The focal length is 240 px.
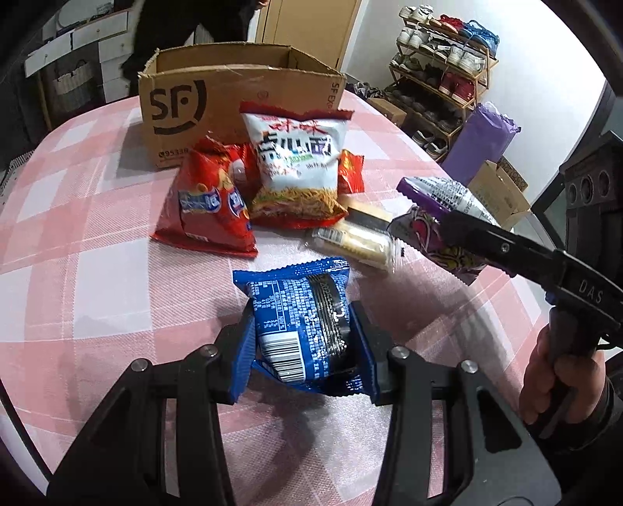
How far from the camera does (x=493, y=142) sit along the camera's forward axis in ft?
3.809

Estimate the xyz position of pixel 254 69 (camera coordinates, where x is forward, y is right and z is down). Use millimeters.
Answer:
(189, -51, -180)

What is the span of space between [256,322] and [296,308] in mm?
19

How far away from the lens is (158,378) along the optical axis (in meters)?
0.061

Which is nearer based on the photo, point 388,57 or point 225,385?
point 225,385

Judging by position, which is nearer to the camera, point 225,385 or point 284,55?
point 225,385

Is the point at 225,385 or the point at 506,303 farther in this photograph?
the point at 506,303

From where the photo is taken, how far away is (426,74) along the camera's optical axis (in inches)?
56.27

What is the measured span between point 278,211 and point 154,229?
12.1cm

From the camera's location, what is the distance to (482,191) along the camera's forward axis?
1.305 metres

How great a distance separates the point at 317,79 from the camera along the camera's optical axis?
8.49 inches

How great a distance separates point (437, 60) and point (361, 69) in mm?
1288

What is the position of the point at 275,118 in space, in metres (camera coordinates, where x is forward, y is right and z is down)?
(0.170, -0.024, -0.102)

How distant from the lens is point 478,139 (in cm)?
125.9

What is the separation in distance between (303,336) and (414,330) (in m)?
0.138

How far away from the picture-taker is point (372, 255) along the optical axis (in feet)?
0.677

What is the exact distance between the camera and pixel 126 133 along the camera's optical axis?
0.915 ft
